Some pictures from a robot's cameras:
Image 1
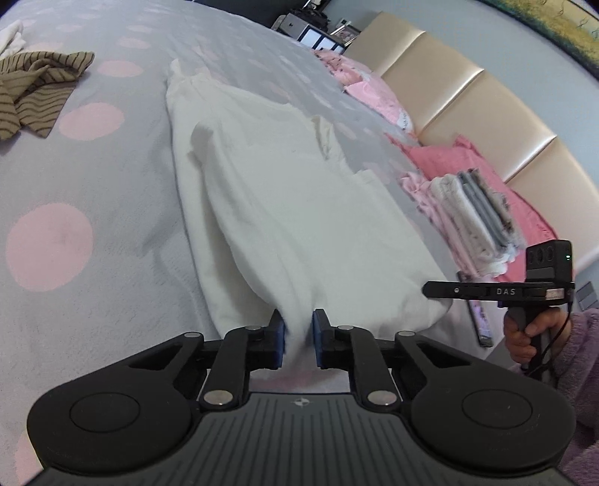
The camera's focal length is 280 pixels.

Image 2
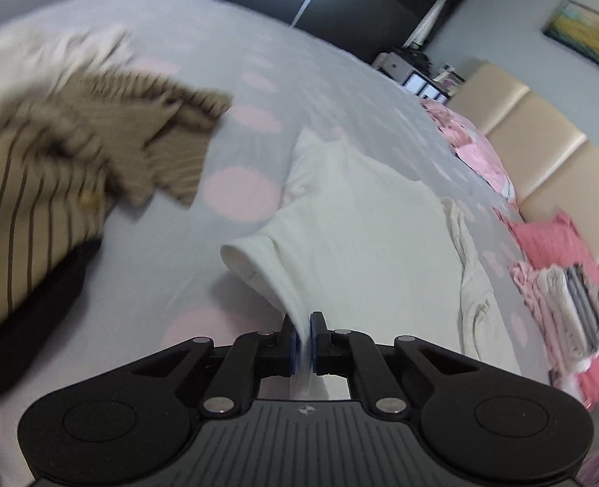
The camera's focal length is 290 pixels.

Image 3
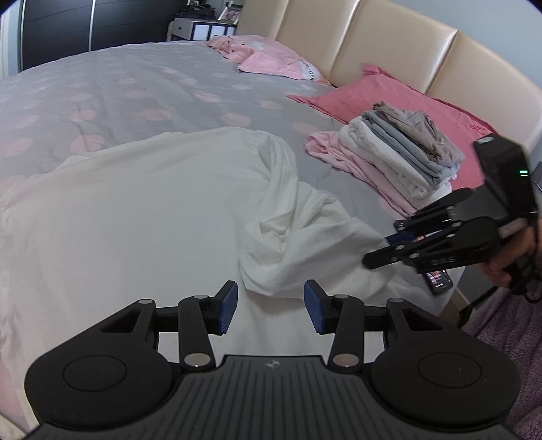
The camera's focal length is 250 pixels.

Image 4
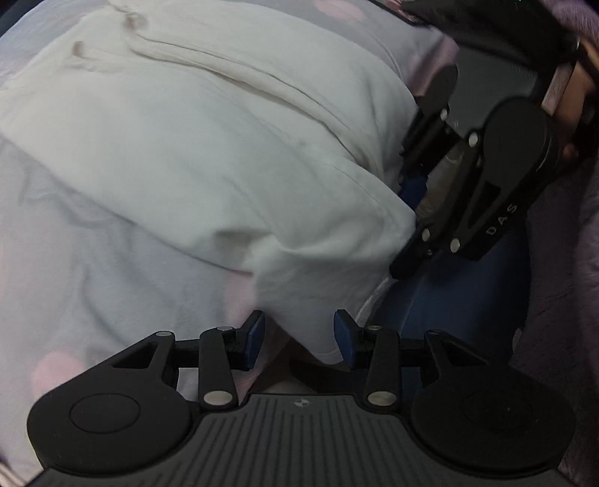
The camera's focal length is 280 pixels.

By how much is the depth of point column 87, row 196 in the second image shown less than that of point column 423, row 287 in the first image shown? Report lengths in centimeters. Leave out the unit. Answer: 13.6
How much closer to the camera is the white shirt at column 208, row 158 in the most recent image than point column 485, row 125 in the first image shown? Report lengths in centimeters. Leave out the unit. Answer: 76.0
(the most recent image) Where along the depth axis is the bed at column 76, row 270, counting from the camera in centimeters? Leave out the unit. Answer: 13.5
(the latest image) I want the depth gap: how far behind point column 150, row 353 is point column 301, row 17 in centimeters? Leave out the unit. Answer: 14.8
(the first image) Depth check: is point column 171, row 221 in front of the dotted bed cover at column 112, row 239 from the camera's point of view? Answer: No.
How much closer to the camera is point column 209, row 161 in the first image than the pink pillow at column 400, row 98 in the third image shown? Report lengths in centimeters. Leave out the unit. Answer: 49.3
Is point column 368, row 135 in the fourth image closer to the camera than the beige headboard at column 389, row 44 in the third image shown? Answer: Yes.
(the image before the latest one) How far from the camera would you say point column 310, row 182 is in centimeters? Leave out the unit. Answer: 44.0
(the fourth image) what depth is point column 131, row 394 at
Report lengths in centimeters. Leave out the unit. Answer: 5.3
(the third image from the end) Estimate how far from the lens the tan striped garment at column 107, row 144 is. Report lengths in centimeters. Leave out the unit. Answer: 16.6
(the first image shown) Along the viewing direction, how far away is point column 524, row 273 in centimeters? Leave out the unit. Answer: 63.7
